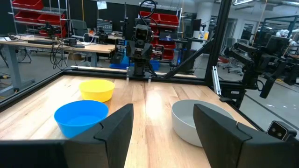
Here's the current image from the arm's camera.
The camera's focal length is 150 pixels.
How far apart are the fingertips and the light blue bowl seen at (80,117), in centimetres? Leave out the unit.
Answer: 36.2
